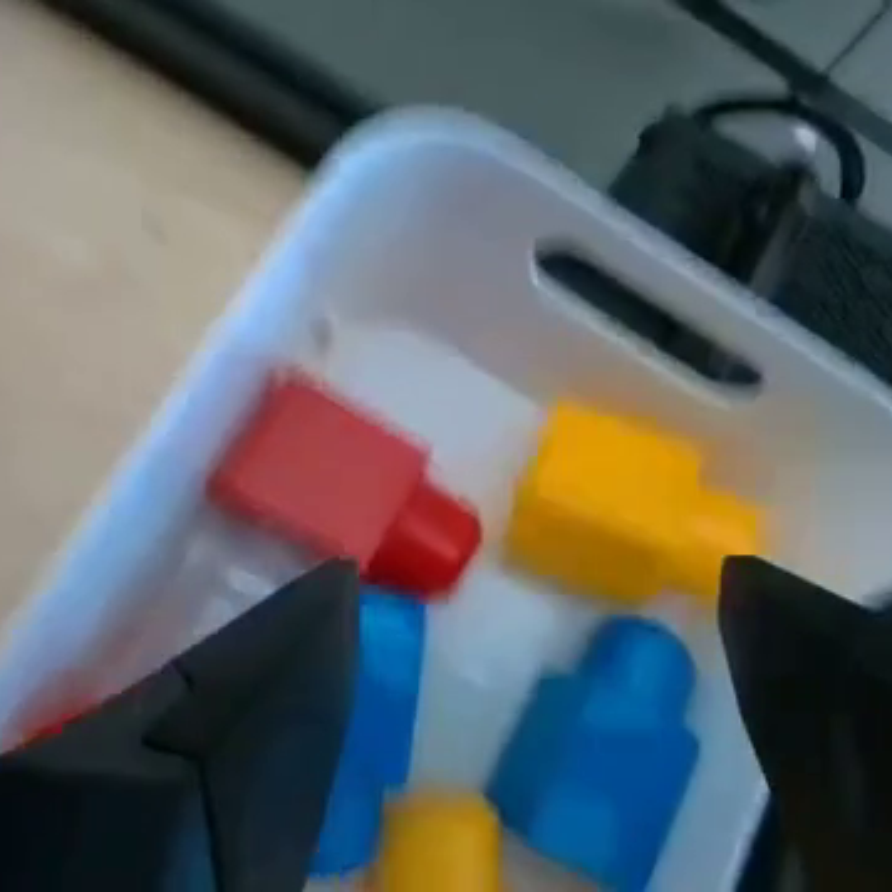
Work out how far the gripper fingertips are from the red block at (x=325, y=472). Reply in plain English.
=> Measured from the fingertips, the red block at (x=325, y=472) is 3.1 in away.
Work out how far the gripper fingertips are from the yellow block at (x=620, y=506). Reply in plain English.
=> Measured from the fingertips, the yellow block at (x=620, y=506) is 3.6 in away.
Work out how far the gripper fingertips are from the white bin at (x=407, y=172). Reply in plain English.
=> Measured from the fingertips, the white bin at (x=407, y=172) is 3.6 in away.
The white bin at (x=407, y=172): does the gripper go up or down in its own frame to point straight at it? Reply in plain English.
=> In gripper coordinates, pointing straight at the white bin at (x=407, y=172) requires the gripper to move up.
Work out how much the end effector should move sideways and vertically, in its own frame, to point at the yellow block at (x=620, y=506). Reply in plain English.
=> The in-plane displacement from the gripper axis to the yellow block at (x=620, y=506) amounts to 1.1 in to the right and 1.0 in down.
